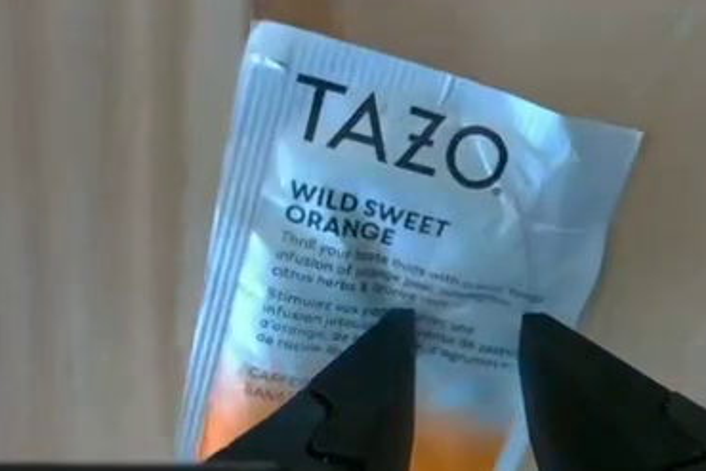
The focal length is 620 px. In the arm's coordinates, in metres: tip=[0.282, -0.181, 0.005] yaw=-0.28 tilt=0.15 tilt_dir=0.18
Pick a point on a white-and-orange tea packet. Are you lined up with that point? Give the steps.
White-and-orange tea packet: pixel (418, 214)
Spot straight below the gripper: (479, 344)
Gap right in the picture ~ -0.011 m
Gap up in the picture ~ 0.024 m
Picture right, in the arm's axes = (cos(yaw), sin(yaw)) = (cos(-0.28), sin(-0.28)) = (0.961, -0.276)
Picture up, in the arm's axes = (-sin(yaw), cos(yaw)) = (0.276, 0.961)
Move = gap right * picture right + gap up * picture up = -0.011 * (0.961, -0.276) + 0.024 * (0.276, 0.961) = (-0.004, 0.026) m
New position = tip + move = (0.282, -0.181) + (-0.004, 0.026) = (0.278, -0.155) m
Distance to move = sqrt((-0.004)**2 + 0.026**2) = 0.026 m
Lined up (within 0.02 m)? 0.026 >= 0.02, so no
